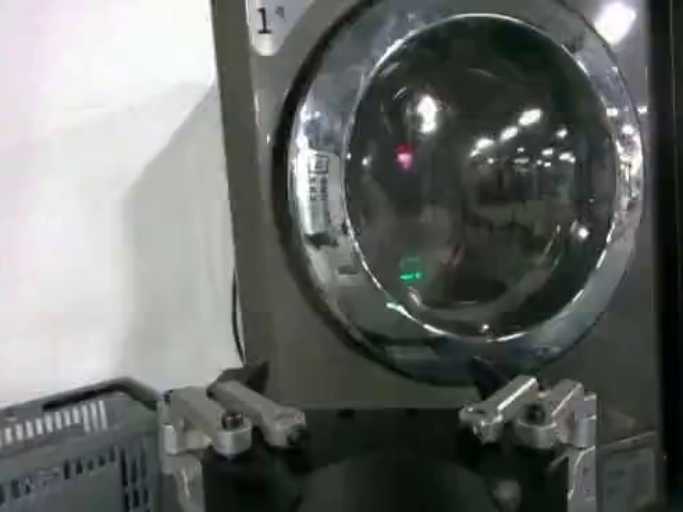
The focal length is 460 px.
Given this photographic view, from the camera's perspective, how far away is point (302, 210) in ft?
1.87

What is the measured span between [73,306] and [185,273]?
10.93 inches

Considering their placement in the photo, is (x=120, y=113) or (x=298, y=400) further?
(x=120, y=113)

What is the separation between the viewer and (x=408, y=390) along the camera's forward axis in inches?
25.02

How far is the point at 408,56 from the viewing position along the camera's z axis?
23.82 inches

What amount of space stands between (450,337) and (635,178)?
38.3 cm

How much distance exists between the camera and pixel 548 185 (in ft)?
2.30

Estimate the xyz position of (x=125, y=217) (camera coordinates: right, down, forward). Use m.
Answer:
(-0.540, -0.096, 1.161)

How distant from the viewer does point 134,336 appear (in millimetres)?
1168

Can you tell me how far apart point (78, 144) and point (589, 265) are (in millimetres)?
1152

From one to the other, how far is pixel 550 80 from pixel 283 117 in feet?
1.31

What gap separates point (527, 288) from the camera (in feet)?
2.27

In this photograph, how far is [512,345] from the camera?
63.8 cm

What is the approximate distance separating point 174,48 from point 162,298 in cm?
64.6

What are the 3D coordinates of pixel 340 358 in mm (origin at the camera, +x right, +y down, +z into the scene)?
(-1, 136, 612)

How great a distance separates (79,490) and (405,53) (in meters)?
0.79

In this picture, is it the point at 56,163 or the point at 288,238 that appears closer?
the point at 288,238

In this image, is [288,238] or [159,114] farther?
[159,114]

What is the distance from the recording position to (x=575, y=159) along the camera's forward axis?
696 millimetres

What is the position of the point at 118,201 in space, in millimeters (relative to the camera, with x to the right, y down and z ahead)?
(-555, -137, 1157)

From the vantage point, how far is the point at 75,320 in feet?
3.74
